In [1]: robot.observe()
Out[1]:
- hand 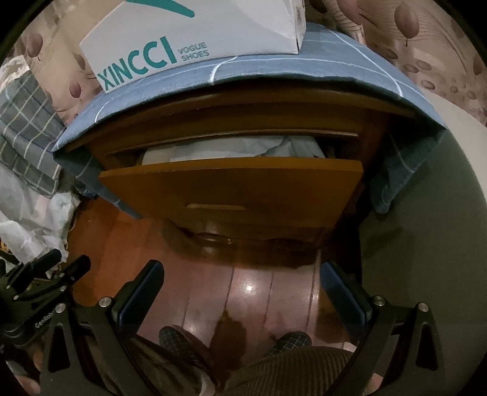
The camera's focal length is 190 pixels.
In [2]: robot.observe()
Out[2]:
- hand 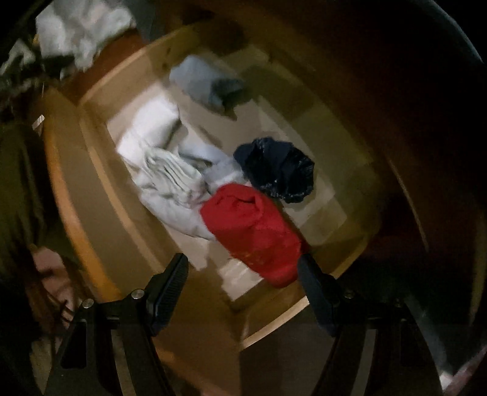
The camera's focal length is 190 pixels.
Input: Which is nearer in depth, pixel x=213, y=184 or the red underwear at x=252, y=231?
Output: the red underwear at x=252, y=231
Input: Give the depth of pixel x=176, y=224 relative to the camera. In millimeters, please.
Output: approx. 181 millimeters
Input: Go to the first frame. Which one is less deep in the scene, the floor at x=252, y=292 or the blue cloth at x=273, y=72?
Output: the blue cloth
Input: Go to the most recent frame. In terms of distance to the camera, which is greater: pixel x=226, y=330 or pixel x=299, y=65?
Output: pixel x=299, y=65
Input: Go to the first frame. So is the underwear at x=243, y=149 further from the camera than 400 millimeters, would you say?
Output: no
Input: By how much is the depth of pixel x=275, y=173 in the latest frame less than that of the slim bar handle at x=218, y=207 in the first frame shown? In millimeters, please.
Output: 96 millimeters
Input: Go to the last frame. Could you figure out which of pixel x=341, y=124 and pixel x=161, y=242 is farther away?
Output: pixel x=341, y=124
